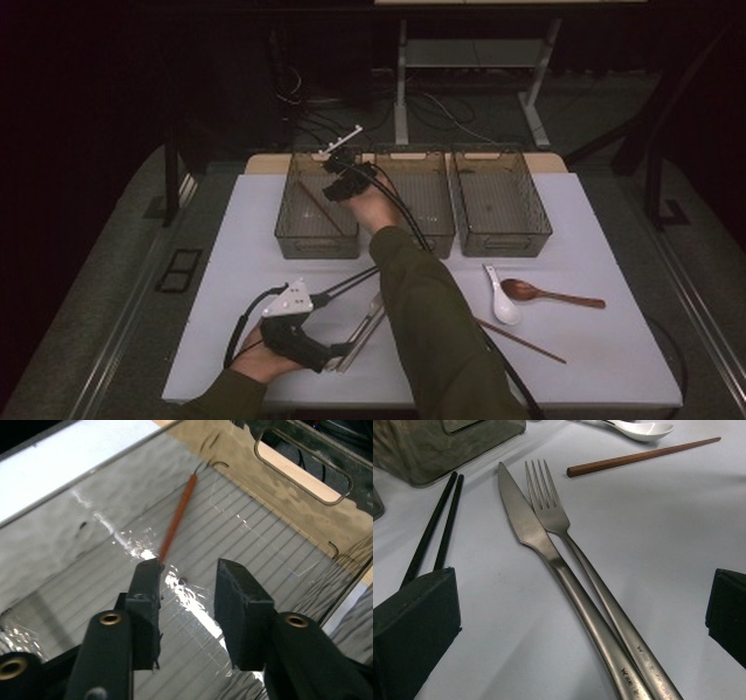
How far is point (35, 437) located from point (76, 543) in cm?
17.3

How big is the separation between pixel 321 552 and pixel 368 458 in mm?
1333

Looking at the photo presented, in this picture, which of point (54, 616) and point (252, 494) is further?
point (252, 494)

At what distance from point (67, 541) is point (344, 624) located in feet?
0.70

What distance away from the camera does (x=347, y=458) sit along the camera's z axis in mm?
187

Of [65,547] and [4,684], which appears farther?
[65,547]

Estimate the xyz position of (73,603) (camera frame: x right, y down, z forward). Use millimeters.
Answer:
(-89, 34, 191)

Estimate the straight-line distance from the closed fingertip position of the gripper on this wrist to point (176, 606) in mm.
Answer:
90

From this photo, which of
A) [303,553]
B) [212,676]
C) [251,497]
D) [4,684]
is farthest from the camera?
[251,497]

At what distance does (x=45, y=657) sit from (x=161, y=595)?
96 millimetres

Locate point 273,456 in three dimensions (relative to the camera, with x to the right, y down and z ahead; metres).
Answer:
(0.078, -0.093, 0.235)

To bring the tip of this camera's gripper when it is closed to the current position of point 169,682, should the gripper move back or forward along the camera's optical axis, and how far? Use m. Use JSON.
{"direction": "forward", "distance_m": 0.060}

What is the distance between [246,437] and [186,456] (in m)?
0.06

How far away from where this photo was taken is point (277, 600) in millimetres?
207

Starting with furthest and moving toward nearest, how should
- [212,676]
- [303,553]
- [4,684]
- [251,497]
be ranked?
[251,497] > [303,553] > [212,676] > [4,684]

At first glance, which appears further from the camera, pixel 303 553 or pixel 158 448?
pixel 303 553

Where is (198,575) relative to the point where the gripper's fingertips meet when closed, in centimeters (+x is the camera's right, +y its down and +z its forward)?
(1.1, 0.6, 9.8)

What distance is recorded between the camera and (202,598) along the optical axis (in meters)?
0.20

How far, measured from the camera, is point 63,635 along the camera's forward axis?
180 millimetres

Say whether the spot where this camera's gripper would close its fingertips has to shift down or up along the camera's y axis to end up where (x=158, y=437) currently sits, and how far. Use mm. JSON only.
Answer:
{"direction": "up", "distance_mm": 95}

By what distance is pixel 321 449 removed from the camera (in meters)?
0.20

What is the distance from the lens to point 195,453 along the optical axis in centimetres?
23.4

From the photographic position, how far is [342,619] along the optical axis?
8.06 inches

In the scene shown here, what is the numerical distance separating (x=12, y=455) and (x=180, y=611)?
248mm

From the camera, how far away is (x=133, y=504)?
0.707 feet

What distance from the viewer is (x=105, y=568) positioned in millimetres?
207

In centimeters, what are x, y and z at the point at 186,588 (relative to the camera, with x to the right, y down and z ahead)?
(-0.1, 2.3, 20.5)
